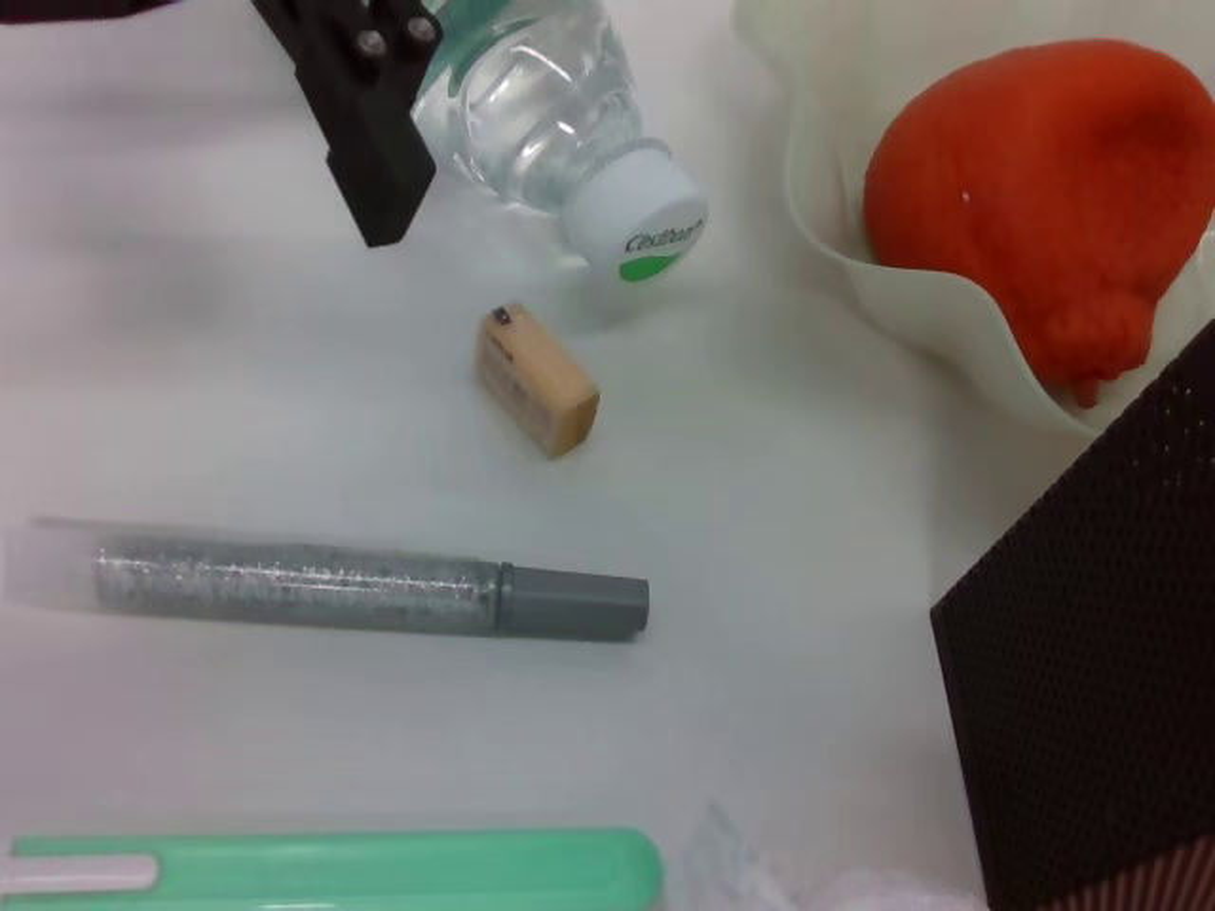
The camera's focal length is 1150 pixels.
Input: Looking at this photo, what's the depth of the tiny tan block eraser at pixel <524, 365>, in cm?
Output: About 26 cm from the camera.
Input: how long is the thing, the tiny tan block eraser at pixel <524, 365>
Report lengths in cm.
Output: My estimate is 4 cm.
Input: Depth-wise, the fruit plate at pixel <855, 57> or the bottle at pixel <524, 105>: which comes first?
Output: I'd say the bottle.
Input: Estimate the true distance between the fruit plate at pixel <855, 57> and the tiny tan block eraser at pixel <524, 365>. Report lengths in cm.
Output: Estimated: 15 cm.
